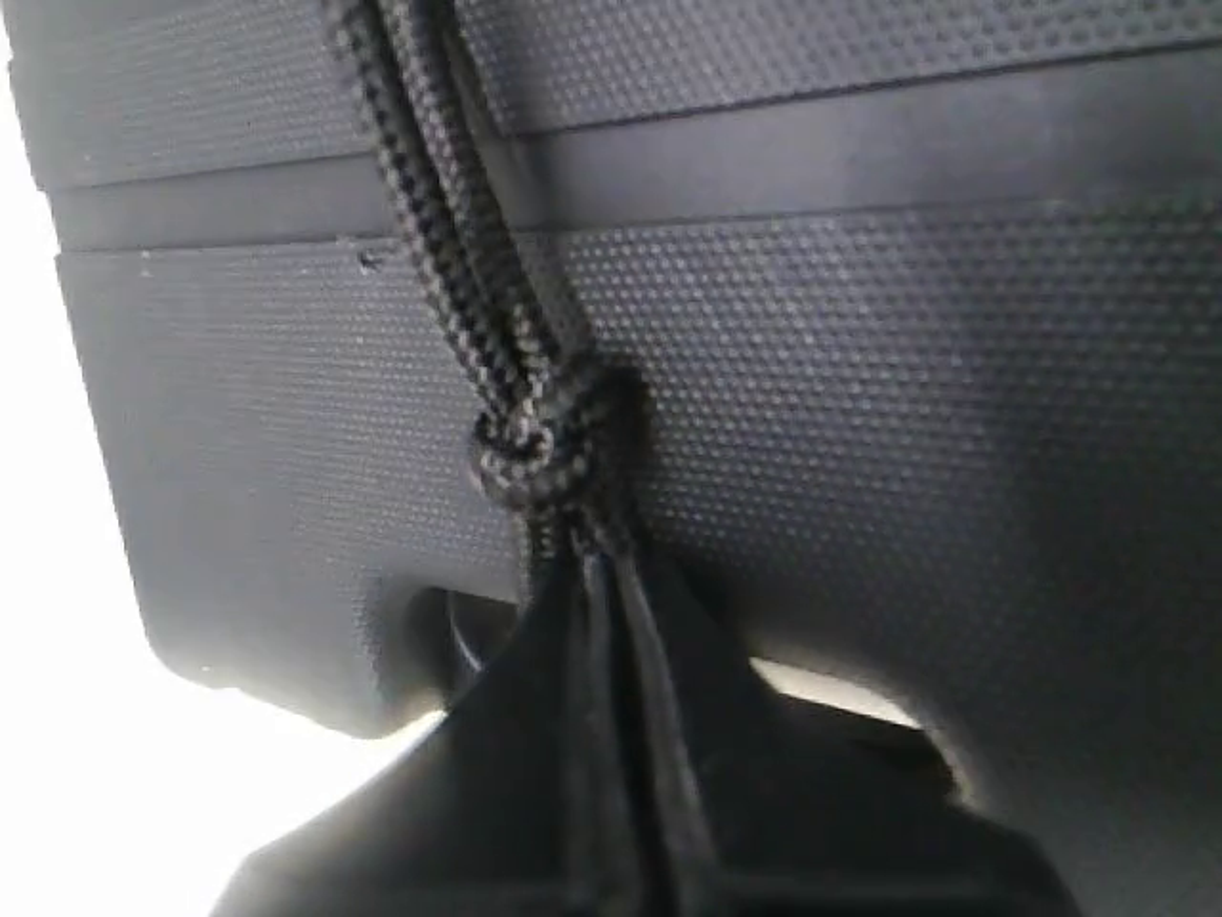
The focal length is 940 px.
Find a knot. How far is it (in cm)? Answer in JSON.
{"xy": [537, 459], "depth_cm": 11.2}
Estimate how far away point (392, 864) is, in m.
0.054
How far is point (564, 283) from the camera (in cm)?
11.3
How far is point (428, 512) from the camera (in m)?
0.136
